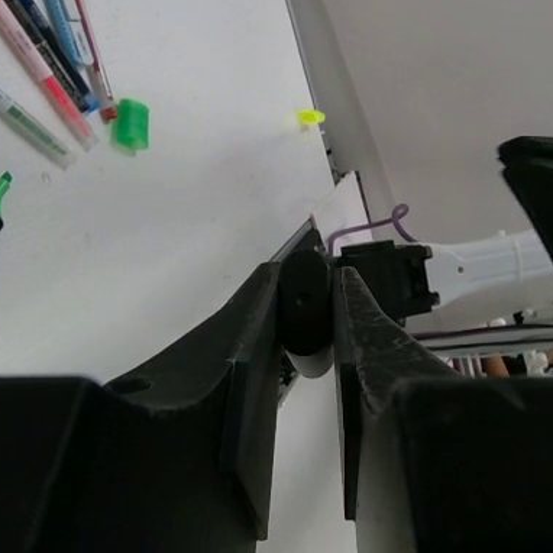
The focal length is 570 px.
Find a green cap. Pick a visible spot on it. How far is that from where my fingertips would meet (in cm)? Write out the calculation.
Where the fingertips would meet: pixel (307, 275), depth ≈ 14.9 cm
Green cap: pixel (131, 132), depth ≈ 40.2 cm
Forward = object depth − fingertip depth = 40.2 − 14.9 = 25.3 cm
Right of the fingertips ≈ -13.6 cm
Down from the fingertips ≈ -7.4 cm
Distance = √(forward² + right² + down²) = √(25.3² + (-13.6)² + (-7.4)²) = 29.7 cm
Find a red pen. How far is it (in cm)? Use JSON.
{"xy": [99, 76], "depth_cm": 38.8}
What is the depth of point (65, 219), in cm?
35.2
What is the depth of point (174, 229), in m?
0.453
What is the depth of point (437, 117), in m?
0.830
